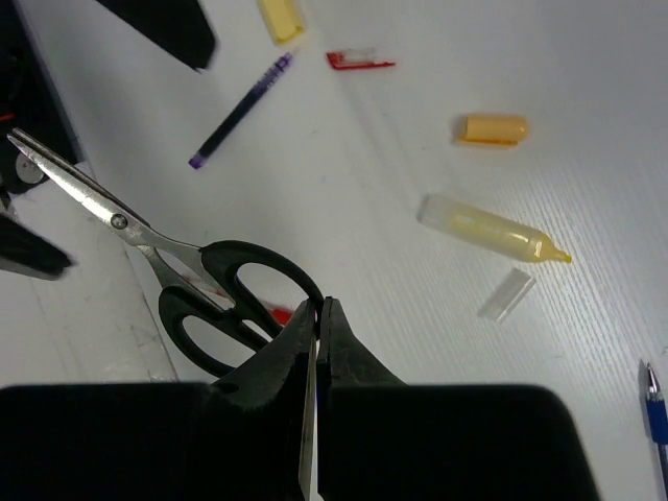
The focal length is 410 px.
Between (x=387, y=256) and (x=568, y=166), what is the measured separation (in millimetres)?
138

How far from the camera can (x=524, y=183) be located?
0.286 metres

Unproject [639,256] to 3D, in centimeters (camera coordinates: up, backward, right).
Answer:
(-0.2, -27.5, 20.4)

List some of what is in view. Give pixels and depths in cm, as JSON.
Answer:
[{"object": "scissors", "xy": [157, 242], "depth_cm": 14.2}]

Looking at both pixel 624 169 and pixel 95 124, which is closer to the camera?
pixel 624 169

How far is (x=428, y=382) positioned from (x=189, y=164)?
253 millimetres

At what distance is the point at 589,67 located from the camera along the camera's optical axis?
0.898 ft

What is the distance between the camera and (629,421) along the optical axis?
0.282m

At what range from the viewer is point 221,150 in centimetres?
32.7

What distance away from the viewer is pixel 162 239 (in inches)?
5.58

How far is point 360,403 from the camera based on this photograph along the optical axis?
0.107 feet

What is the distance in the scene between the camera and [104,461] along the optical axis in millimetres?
30

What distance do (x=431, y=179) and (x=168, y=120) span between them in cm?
21.6

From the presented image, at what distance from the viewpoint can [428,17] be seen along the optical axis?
0.956ft

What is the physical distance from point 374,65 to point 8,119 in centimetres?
31.7

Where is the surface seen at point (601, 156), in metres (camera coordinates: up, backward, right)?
(0.066, -0.275, 0.179)

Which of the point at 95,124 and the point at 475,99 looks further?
the point at 95,124

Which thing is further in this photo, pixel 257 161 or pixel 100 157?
pixel 100 157
